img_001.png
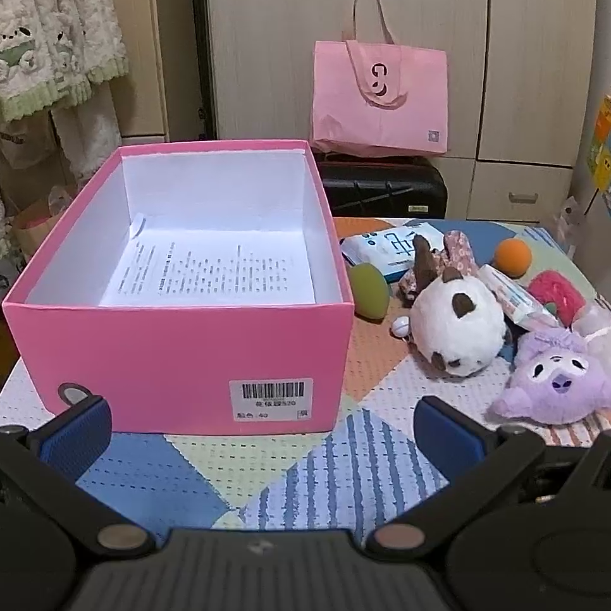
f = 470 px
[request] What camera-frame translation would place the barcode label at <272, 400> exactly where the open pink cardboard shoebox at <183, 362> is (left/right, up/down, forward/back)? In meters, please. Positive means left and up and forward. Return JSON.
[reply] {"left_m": 0.051, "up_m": 0.026, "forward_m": -0.018}
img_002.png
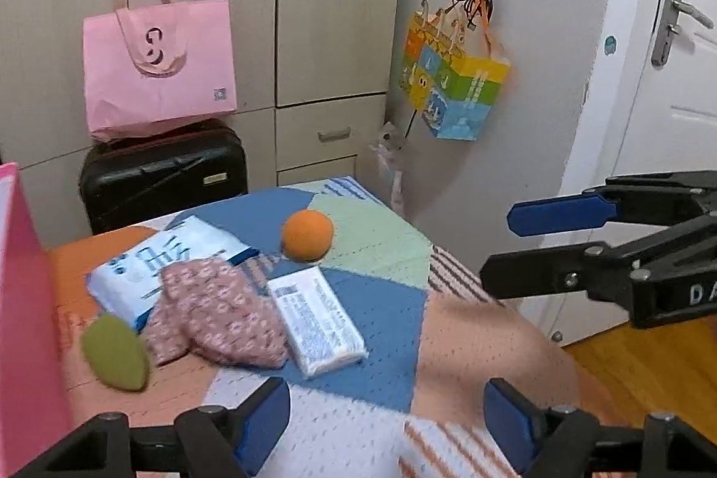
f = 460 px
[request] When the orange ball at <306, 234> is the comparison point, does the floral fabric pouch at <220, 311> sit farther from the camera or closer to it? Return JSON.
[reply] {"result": "closer"}
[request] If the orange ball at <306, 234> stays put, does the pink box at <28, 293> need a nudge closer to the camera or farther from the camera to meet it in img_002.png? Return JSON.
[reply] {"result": "farther"}
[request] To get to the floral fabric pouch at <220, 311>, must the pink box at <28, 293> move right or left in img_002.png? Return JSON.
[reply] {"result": "right"}
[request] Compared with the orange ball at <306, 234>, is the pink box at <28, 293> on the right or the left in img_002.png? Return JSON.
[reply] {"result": "left"}
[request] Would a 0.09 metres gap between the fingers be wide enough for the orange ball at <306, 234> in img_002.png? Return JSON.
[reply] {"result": true}
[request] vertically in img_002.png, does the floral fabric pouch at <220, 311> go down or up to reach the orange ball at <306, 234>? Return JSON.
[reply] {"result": "up"}
